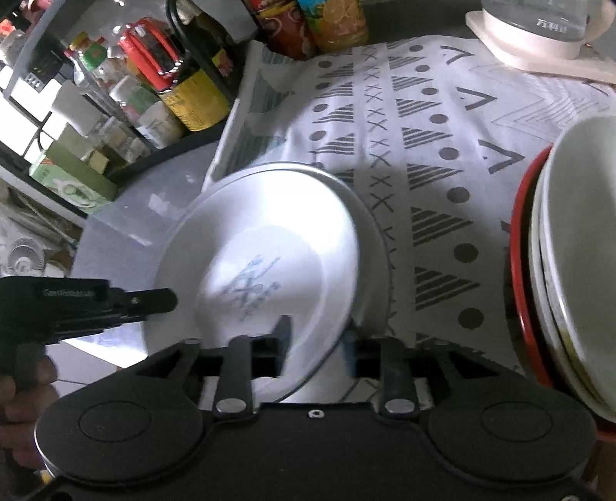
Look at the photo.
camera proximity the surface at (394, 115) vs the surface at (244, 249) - the surface at (244, 249)
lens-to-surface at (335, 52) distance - 312 mm
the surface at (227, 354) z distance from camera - 81 mm
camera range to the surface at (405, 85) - 257 mm
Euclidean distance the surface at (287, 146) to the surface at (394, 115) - 111 mm
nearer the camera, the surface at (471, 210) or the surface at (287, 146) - the surface at (471, 210)
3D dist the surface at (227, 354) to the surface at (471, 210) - 187 mm
